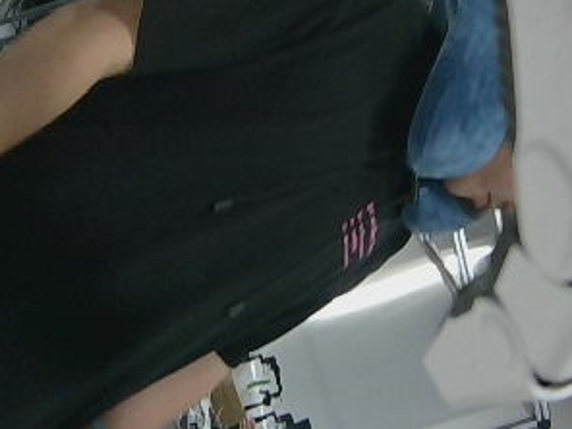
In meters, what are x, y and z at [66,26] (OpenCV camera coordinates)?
(-0.212, -0.182, 0.843)

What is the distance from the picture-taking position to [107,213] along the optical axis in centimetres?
91.5

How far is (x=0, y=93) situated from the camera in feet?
2.683

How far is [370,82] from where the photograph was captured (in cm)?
100.8

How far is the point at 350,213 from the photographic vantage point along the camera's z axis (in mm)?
1061

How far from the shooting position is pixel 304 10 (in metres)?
0.957

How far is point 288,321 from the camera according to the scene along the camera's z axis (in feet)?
3.758

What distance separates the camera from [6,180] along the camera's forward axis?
90.0cm

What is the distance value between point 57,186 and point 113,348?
186 mm

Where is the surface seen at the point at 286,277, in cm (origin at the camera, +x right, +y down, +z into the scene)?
(0.1, 7.2, 104.6)

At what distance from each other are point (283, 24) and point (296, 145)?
5.29 inches

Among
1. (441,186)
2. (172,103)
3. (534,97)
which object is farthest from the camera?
(441,186)

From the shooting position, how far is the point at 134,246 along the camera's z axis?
3.059ft

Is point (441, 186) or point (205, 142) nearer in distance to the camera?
point (205, 142)

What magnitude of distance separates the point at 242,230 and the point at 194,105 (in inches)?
5.95

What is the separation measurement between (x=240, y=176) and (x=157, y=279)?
140 millimetres

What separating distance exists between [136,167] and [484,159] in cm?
40.4

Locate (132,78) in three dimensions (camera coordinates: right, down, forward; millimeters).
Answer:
(-159, -141, 912)

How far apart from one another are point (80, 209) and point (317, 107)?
11.02 inches

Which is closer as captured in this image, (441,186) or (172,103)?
(172,103)

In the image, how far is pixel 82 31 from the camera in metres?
0.841

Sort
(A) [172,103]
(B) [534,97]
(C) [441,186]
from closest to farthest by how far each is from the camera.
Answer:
1. (B) [534,97]
2. (A) [172,103]
3. (C) [441,186]
